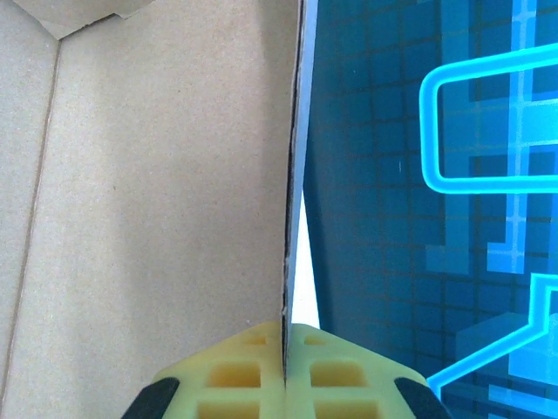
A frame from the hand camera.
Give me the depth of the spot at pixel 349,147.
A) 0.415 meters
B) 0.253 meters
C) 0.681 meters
A
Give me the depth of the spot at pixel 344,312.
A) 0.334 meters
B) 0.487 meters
B
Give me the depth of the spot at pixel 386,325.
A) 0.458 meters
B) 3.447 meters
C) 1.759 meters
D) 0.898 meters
A
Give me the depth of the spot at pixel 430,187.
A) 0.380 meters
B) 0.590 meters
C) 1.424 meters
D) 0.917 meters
A
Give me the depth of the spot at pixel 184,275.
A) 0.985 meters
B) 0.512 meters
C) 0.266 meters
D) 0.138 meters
D
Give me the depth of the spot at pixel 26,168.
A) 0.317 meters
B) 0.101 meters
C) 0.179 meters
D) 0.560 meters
C
